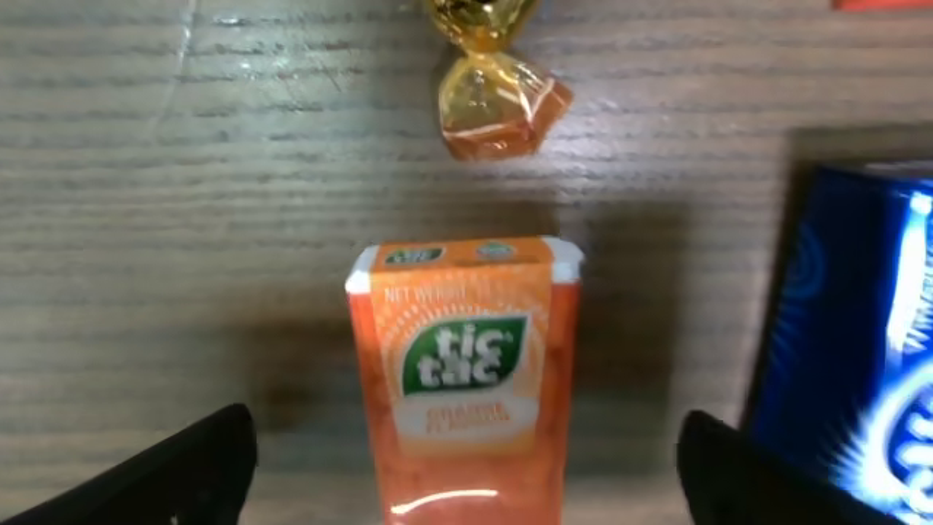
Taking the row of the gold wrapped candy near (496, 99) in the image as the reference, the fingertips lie below it.
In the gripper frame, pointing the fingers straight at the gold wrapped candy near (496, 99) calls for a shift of 0.006 metres right and 0.065 metres up.
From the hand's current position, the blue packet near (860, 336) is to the right.
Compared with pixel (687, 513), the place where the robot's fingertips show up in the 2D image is higher.
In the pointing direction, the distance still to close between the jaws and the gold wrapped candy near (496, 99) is 0.010 metres.
